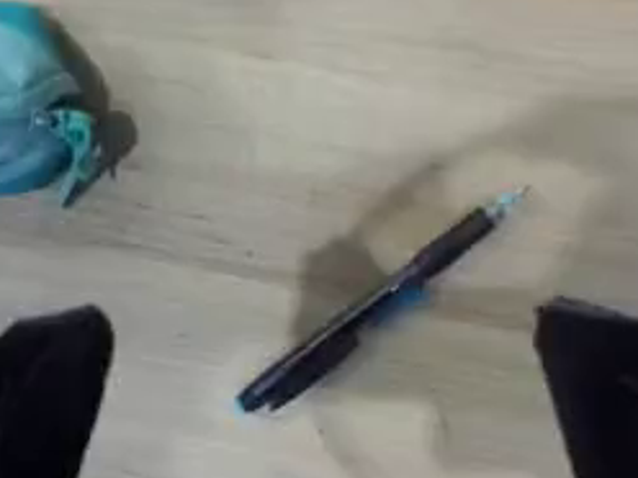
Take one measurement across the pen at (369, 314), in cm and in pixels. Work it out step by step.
Real size ~ 14.1 cm
Opposite edges: (246, 410), (521, 198)
Size in the image = sqrt((521 - 246)**2 + (410 - 198)**2) = 347 px
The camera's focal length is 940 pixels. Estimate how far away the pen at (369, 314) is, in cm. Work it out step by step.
Depth = focal length * real size / size in the image = 940 * 14.1 / 347 = 38.2 cm
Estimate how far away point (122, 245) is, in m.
0.401
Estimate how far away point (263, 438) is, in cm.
39.8
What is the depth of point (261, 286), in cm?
39.3
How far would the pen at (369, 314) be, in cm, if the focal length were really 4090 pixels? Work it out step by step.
Depth = focal length * real size / size in the image = 4090 * 14.1 / 347 = 166.2 cm
